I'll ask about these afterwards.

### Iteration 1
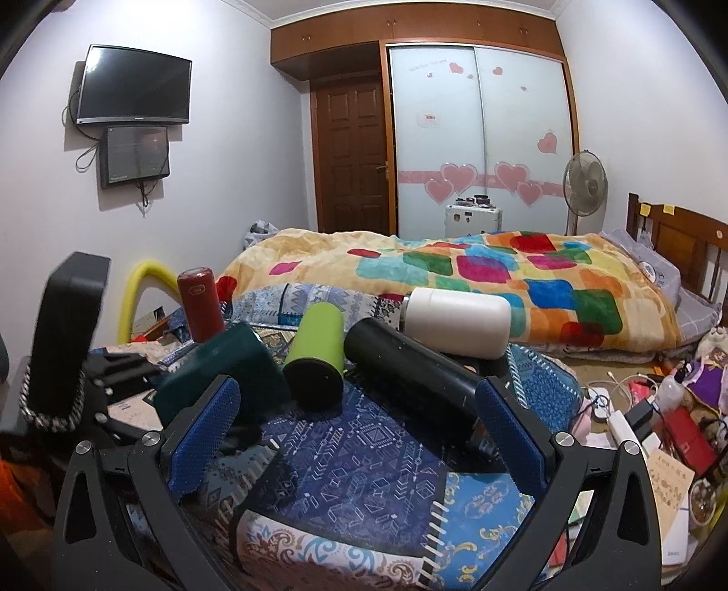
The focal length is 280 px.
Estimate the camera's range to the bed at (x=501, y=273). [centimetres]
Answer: 74.3
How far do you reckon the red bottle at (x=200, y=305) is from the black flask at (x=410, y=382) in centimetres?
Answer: 31.0

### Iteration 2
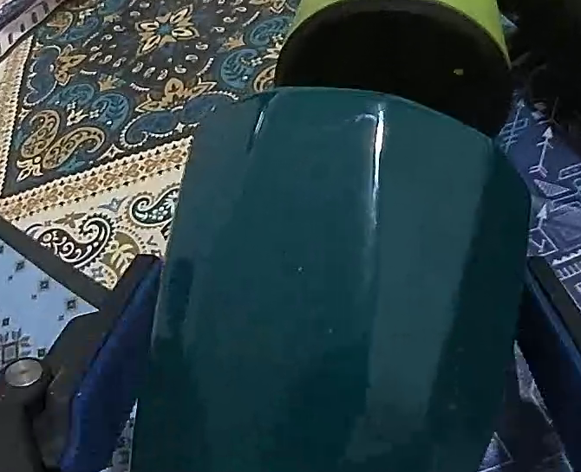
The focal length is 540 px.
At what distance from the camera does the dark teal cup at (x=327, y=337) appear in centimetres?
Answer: 8.0
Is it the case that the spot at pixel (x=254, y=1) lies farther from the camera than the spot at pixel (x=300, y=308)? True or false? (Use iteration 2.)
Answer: True.
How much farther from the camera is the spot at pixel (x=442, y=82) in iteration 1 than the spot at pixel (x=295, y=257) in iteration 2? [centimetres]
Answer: 152.8
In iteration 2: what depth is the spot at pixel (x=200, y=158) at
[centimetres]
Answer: 10.0
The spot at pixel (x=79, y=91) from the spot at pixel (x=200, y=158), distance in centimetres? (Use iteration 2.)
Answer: 15.2
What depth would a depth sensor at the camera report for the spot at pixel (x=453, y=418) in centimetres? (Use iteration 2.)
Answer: 8.5
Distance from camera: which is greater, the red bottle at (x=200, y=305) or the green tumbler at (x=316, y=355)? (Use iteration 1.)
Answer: red bottle
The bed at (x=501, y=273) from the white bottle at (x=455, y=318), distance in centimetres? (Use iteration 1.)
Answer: 52.9
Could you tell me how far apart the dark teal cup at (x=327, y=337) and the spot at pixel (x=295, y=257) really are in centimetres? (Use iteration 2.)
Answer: 1.3
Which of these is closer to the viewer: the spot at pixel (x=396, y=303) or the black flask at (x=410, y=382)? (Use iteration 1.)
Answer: black flask at (x=410, y=382)
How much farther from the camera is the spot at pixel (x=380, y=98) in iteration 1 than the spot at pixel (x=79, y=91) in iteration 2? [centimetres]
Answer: 206.2
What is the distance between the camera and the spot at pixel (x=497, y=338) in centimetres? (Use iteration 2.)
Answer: 9.3
